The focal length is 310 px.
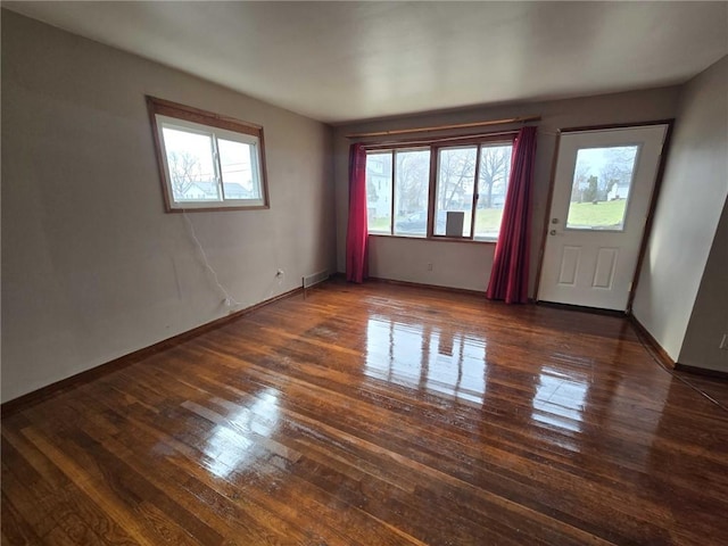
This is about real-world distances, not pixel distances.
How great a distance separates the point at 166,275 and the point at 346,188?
293 centimetres

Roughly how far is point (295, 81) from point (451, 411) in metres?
3.02

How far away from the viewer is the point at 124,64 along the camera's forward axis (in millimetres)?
2279

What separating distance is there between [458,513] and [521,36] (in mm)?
2751

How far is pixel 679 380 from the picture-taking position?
90.0 inches

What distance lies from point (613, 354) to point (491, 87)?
106 inches

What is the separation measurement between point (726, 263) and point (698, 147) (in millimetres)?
1033

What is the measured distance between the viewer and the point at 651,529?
1.25 meters

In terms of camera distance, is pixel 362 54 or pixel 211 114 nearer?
pixel 362 54

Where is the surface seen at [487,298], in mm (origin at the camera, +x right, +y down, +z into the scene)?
(1633, 339, 4051)

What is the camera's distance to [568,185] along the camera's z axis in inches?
137

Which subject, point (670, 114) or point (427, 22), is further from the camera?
point (670, 114)

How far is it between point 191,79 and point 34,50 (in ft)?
3.48

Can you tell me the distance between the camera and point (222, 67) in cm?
254

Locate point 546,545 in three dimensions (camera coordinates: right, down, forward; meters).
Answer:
(0.71, 1.06, 1.19)

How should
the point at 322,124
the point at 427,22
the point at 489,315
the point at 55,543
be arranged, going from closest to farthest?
the point at 55,543 → the point at 427,22 → the point at 489,315 → the point at 322,124

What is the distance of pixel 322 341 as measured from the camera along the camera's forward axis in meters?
2.88

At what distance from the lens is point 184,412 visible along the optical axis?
193 cm

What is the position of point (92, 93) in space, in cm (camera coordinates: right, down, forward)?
(-189, -125, 213)

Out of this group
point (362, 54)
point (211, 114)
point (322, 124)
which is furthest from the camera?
point (322, 124)

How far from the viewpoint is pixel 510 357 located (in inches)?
102

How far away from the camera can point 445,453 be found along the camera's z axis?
1625mm
